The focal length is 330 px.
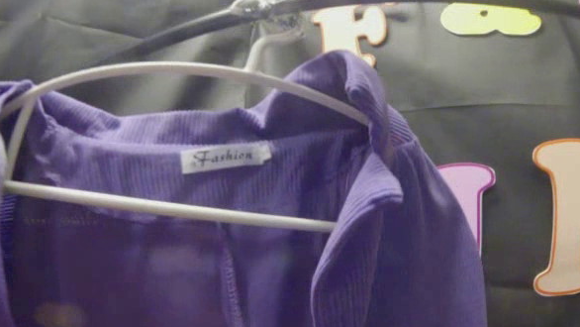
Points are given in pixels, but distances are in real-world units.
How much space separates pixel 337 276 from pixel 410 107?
0.562m

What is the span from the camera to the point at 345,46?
776mm

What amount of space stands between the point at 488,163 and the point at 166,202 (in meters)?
0.533

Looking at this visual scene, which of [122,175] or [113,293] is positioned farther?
[122,175]

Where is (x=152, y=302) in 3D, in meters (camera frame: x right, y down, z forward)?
(-0.078, 0.080, 0.144)

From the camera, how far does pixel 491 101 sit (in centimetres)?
51.1

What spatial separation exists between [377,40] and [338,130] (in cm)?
61.3

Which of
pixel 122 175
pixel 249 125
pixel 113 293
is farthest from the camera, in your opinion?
pixel 249 125

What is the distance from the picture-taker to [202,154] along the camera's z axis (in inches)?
7.32

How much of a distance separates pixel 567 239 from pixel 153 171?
22.60 inches

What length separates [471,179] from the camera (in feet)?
1.642

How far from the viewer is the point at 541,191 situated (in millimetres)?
410

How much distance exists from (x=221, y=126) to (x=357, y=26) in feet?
2.358

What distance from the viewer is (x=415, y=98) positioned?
0.619 metres

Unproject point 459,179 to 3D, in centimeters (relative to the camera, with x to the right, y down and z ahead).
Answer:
(30.8, 2.5, 51.6)

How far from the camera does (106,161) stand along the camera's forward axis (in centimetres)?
15.7

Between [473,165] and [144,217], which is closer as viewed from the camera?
[144,217]

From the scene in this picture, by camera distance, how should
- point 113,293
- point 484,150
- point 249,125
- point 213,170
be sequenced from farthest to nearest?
1. point 484,150
2. point 249,125
3. point 213,170
4. point 113,293

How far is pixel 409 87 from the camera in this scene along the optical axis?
0.634 meters

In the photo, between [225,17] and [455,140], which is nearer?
[225,17]

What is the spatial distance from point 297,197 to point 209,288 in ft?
0.281

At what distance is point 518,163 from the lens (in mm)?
451

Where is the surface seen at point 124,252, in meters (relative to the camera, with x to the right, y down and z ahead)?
(-0.092, 0.048, 0.148)
